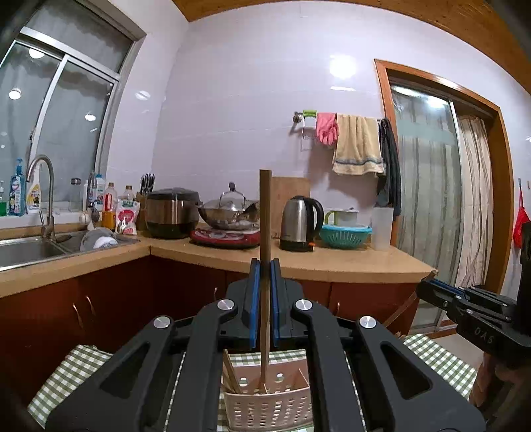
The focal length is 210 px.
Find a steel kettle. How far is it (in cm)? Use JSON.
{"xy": [299, 230], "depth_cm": 83.1}
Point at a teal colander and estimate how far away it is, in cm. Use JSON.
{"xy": [340, 237], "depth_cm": 88.1}
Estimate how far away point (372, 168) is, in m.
0.973
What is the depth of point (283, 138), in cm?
118.7
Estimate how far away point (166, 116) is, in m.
1.371
